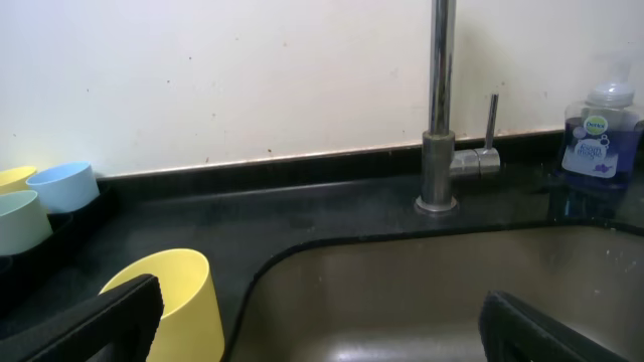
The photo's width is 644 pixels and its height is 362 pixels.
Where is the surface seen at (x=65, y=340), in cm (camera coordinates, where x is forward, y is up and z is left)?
(6.3, -3.0, 4.9)

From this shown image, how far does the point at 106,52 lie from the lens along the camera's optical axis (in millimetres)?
431

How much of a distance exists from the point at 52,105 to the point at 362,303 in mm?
504

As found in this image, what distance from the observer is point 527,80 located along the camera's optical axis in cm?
44.9

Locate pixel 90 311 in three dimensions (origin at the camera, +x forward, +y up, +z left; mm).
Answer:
(71, -27, 50)

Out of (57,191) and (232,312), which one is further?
(57,191)

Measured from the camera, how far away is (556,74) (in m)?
0.445

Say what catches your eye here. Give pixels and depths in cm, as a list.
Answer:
- sink (423, 292): 39.3 cm

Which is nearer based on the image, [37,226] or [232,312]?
[232,312]

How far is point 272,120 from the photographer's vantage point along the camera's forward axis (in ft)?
1.527

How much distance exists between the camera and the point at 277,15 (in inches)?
16.25

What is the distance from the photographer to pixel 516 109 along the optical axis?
1.528 ft

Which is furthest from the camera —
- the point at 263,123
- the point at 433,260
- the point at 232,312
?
the point at 263,123

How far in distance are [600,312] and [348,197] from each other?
31.5 centimetres

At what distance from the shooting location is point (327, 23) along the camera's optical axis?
0.415 m

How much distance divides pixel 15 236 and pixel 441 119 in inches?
19.33

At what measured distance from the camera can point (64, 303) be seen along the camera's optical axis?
335 millimetres

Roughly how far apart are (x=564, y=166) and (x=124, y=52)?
0.604 meters
